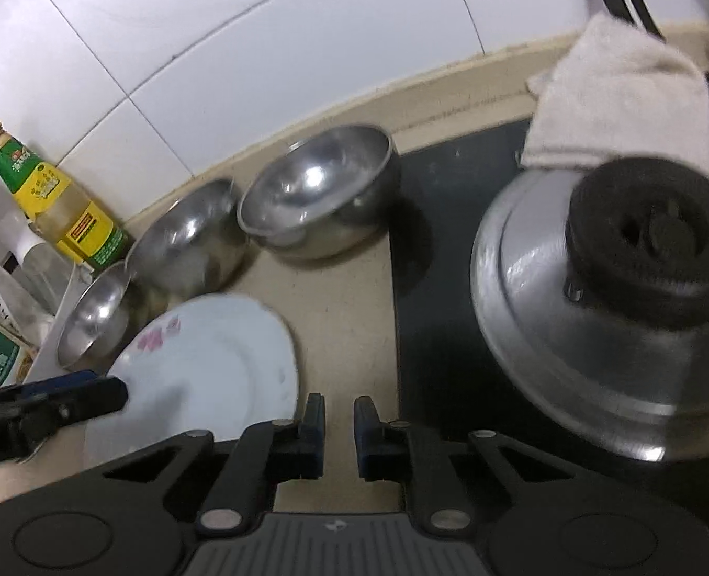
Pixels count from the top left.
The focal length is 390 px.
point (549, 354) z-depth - 14.5 centimetres
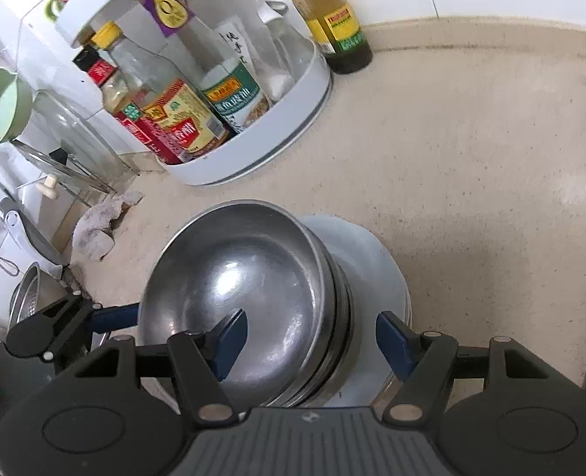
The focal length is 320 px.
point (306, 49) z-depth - 40.9 centimetres
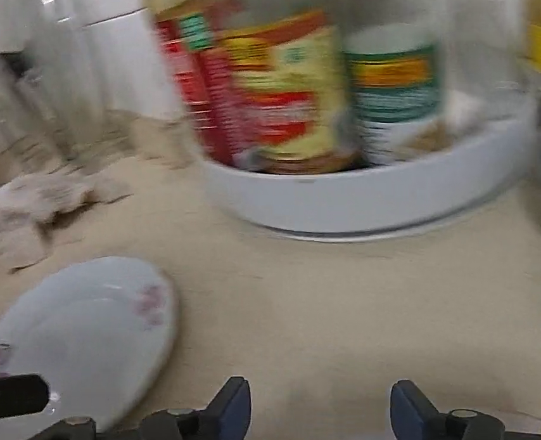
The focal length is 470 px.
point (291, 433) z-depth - 20.9 centimetres
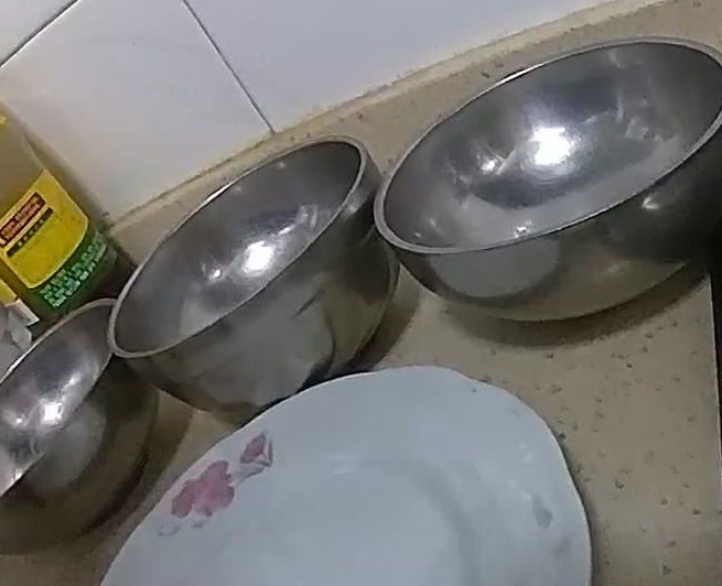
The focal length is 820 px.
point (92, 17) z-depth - 40.2 centimetres
